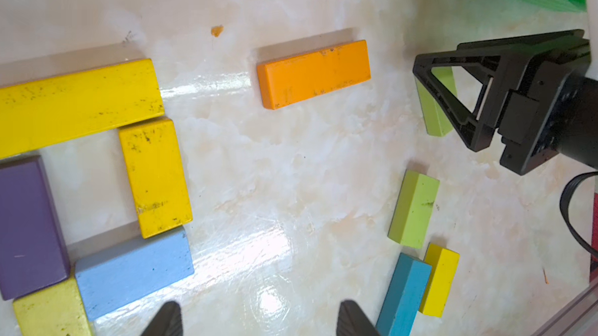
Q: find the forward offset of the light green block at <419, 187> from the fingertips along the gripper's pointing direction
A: 17.3 cm more.
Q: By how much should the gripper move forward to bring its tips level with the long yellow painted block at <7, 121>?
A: 7.7 cm ahead.
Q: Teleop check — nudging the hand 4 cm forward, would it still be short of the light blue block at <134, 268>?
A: yes
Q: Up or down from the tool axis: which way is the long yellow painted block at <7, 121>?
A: Shift up.
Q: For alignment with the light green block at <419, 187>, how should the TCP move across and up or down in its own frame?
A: Move the gripper 13.5 cm right and 8.5 cm down.
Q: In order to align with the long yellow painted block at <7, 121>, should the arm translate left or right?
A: Left.
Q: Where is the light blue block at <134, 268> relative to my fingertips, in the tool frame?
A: In the end effector's own frame, reaching the light blue block at <134, 268> takes a move of 7.2 cm left, 6.2 cm down and 7.1 cm forward.
